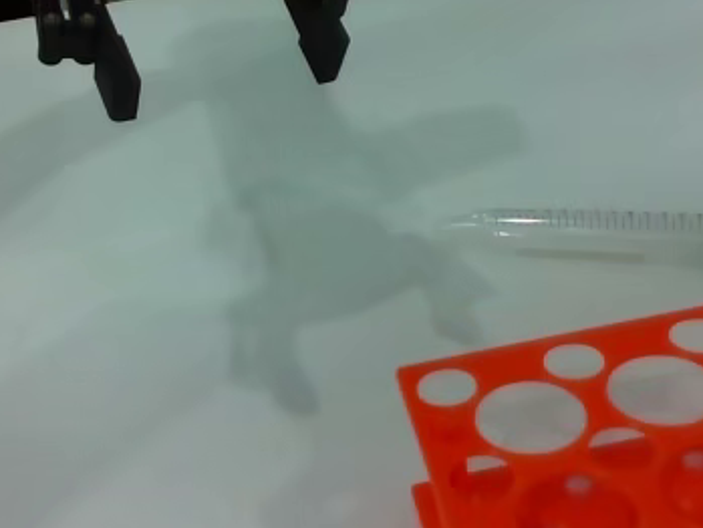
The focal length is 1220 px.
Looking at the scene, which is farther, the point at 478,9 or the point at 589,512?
the point at 478,9

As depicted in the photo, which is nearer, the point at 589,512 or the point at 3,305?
the point at 589,512

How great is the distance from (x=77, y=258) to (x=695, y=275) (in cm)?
26.0

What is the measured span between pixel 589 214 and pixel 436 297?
85 mm

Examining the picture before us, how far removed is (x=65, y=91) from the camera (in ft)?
2.196

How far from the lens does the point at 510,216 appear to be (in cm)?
53.0

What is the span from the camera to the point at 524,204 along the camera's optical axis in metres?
0.538

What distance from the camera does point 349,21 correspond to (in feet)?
2.339

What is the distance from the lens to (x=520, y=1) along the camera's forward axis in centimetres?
71.3

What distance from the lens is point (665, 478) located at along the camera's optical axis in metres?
0.319

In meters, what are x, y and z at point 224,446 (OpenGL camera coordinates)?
(-0.044, -0.064, -0.430)

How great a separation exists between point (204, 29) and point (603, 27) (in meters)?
0.232

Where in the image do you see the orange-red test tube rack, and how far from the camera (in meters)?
(587, 400), 0.334 meters

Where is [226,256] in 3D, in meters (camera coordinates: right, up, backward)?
(-0.054, 0.003, -0.524)

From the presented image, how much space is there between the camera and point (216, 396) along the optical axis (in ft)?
1.481

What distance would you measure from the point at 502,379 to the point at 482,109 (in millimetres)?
288

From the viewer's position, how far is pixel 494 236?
519 millimetres

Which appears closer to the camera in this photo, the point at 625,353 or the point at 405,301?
the point at 625,353
